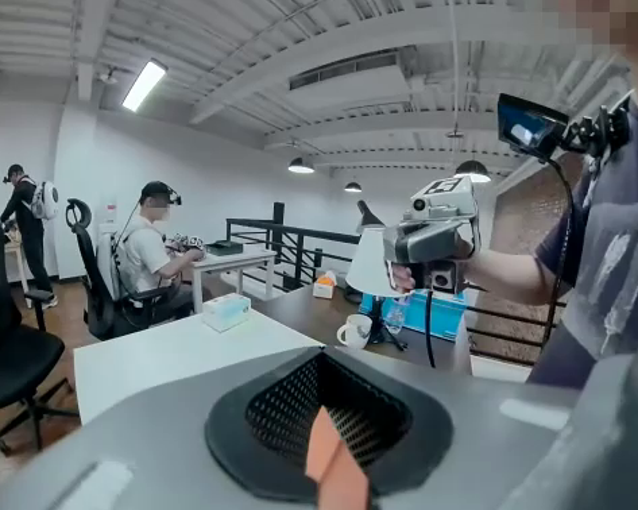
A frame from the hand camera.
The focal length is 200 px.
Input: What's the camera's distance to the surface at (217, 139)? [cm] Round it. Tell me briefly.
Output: It's about 309 cm away.
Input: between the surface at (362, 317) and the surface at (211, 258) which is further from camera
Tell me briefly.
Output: The surface at (211, 258) is more distant.
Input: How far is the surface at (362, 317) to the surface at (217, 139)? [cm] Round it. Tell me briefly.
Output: I'd say 386 cm.
